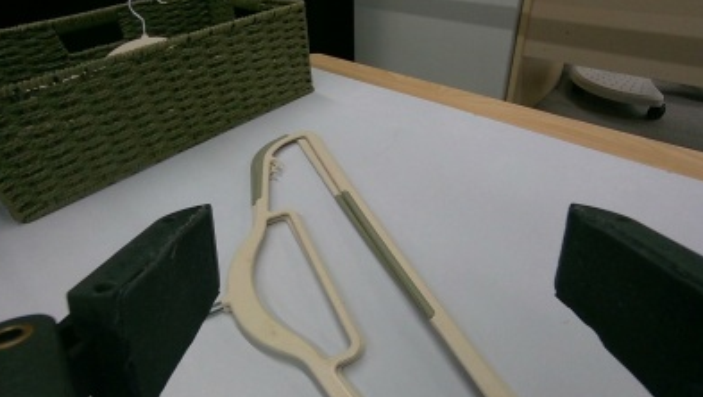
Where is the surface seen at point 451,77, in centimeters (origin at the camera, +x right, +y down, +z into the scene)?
(41.7, -50.2, 161.0)

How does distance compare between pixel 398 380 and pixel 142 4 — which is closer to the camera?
pixel 398 380

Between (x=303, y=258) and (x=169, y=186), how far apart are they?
185 mm

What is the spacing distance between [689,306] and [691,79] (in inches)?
57.62

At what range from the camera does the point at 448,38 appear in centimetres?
152.8

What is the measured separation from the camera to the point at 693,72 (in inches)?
43.89

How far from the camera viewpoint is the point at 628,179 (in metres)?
0.354

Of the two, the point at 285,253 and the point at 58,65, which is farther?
the point at 58,65

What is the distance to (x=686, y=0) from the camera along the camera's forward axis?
41.31 inches

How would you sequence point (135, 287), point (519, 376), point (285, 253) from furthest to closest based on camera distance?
point (285, 253)
point (519, 376)
point (135, 287)

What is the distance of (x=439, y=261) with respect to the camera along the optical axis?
11.65 inches

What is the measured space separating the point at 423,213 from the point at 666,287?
0.899 feet

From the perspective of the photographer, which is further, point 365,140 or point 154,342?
point 365,140

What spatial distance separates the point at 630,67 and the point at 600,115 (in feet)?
1.566

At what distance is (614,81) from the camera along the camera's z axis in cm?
162.9

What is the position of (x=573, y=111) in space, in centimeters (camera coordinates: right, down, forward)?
(97.0, -38.0, 168.6)

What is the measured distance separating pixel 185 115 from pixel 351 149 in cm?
19.3

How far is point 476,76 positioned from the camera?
60.51 inches

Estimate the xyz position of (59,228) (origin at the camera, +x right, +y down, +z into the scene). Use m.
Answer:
(-0.273, 0.028, 0.362)

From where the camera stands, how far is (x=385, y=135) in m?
0.452

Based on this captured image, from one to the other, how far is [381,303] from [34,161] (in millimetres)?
344

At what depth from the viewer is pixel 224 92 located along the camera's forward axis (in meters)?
0.462

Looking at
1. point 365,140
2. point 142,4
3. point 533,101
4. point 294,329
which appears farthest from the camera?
point 533,101
